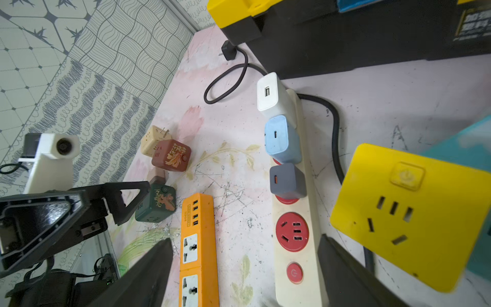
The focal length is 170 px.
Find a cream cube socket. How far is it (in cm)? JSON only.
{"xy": [156, 134], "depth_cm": 43.9}
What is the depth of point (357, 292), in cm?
6.2
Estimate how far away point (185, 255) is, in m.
0.268
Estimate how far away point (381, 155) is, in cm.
11.1
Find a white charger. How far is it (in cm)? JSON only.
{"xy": [275, 102], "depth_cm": 18.3}
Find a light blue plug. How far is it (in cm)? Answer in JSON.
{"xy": [282, 138], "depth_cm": 18.3}
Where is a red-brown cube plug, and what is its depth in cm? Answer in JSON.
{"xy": [173, 152], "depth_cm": 36.8}
